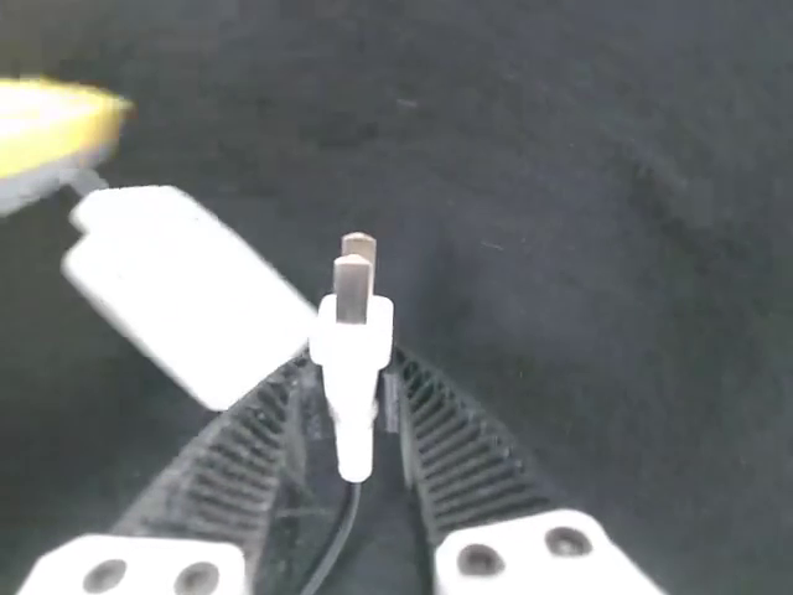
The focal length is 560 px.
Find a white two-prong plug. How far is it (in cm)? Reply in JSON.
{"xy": [353, 334], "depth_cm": 10.9}
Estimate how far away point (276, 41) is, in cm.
14.2
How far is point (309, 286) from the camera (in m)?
0.147
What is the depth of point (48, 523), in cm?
14.4
